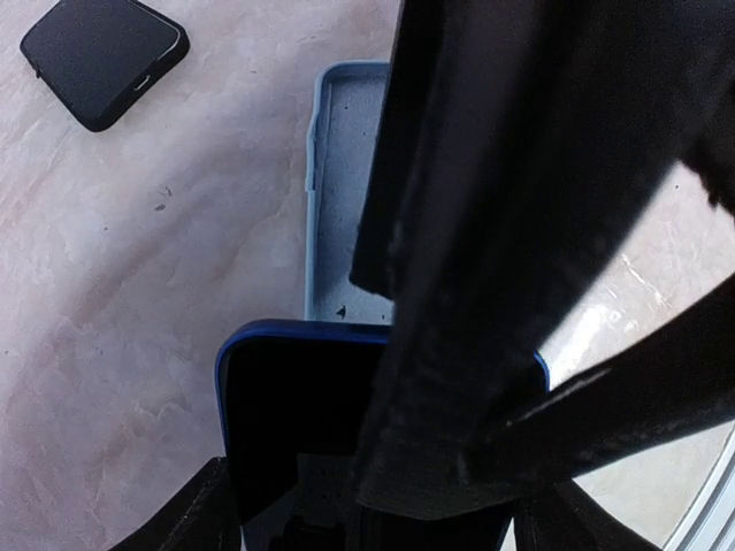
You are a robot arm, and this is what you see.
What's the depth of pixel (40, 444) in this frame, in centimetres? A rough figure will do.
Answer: It's 14 centimetres away.
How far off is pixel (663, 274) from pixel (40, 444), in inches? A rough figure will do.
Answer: ~12 inches
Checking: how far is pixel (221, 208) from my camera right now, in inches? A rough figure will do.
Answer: Close to 7 inches.
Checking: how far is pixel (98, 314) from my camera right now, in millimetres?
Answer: Roughly 156 millimetres from the viewpoint.
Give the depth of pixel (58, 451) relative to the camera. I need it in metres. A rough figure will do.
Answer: 0.14 metres, roughly.
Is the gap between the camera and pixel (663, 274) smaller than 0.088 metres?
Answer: No.
